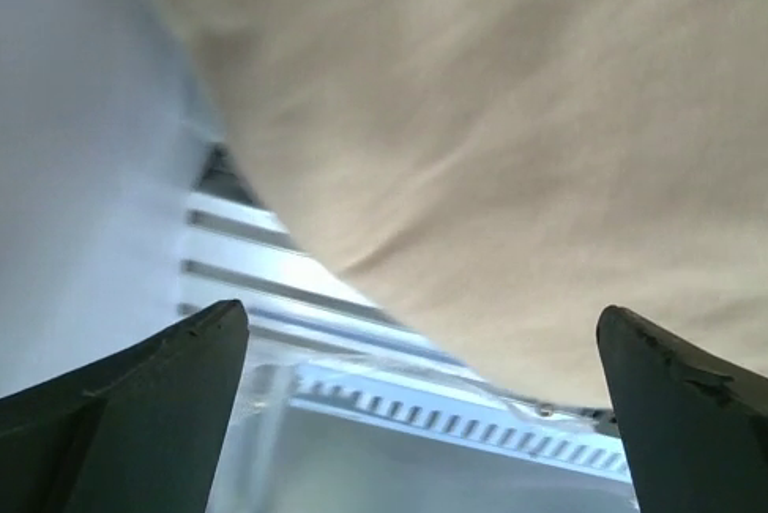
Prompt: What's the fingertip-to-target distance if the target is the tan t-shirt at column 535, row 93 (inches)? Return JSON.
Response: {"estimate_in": 2.6}

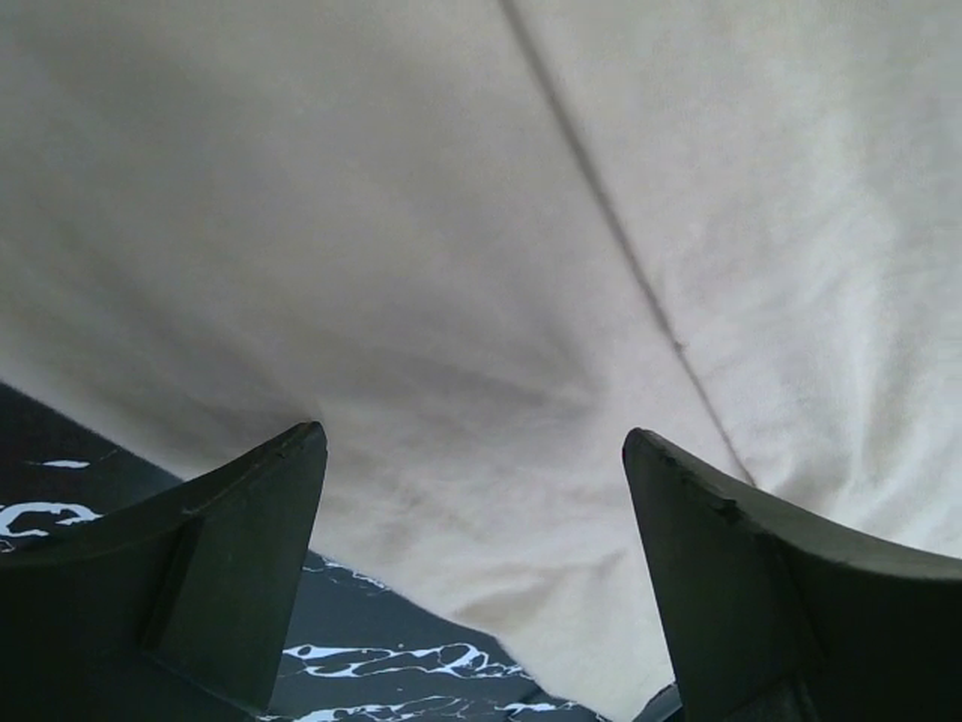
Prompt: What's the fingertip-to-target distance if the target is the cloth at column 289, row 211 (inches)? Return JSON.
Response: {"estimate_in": 2.8}

